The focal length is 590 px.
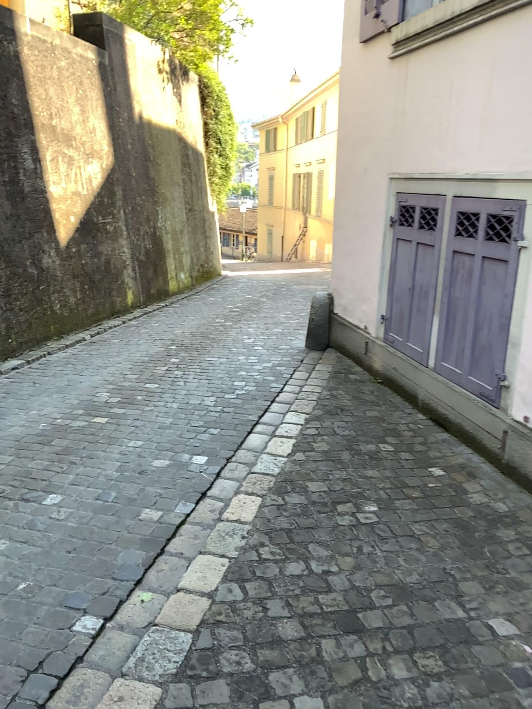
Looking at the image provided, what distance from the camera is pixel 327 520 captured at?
8.63 ft

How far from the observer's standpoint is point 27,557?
91.7 inches

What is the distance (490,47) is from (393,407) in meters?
2.27

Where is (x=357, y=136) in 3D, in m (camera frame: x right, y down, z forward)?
(0.73, -1.75, 4.77)

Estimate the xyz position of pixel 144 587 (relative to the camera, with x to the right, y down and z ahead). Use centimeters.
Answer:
(-45, 86, 217)

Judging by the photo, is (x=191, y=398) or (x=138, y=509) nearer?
(x=138, y=509)

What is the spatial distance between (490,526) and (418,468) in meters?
0.58

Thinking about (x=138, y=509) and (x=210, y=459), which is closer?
(x=138, y=509)

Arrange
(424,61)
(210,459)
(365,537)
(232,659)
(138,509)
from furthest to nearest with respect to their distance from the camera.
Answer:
(424,61), (210,459), (138,509), (365,537), (232,659)

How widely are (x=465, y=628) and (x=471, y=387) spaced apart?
178cm

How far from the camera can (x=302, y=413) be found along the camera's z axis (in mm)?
3957

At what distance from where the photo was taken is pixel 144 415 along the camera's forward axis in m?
3.91

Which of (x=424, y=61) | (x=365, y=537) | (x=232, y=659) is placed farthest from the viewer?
(x=424, y=61)

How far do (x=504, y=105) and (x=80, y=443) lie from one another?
2.98 meters

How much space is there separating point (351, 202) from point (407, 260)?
3.20 ft

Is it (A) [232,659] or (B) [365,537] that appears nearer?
(A) [232,659]

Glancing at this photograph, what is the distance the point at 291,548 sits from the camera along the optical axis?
7.86 feet

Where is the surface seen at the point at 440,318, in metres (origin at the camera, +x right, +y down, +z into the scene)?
(1.14, -0.22, 3.87)

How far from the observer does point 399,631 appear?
2.01 meters

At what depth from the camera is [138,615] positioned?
80.0 inches

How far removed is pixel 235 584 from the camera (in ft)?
7.05

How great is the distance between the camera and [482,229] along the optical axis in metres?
3.41

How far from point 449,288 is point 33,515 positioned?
8.95 ft
